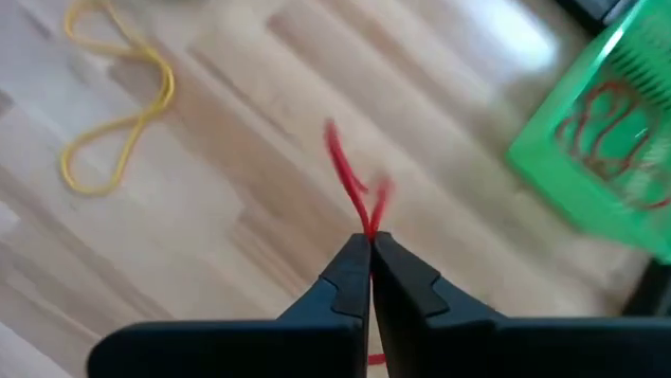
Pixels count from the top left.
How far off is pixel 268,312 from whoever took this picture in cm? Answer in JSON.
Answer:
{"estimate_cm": 20.6}
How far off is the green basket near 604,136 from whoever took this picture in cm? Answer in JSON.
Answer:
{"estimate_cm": 26.3}
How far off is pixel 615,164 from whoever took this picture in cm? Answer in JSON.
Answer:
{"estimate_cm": 26.0}
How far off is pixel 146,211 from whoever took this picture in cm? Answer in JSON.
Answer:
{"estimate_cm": 20.1}
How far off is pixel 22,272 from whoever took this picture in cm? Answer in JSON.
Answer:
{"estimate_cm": 18.6}
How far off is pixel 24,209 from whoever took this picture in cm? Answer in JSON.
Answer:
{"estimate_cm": 19.0}
